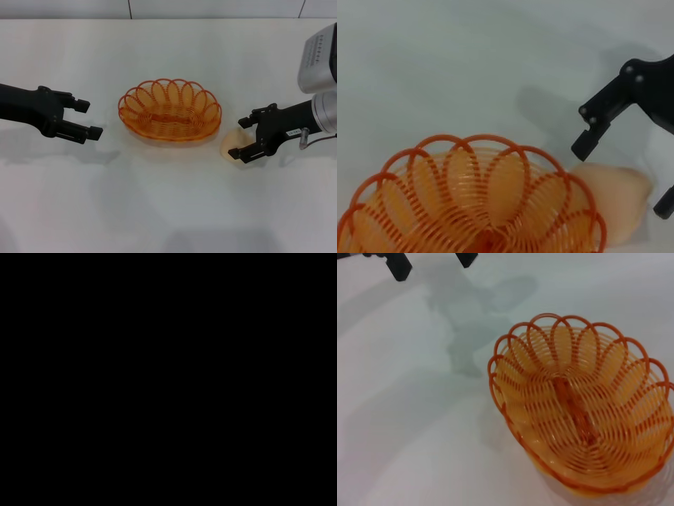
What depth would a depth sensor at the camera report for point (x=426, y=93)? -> It's roughly 487 mm from the lens.
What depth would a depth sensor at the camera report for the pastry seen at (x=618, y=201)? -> It's roughly 410 mm from the lens.
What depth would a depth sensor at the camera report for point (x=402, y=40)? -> It's roughly 536 mm from the lens.
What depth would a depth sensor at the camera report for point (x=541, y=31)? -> It's roughly 634 mm from the lens.
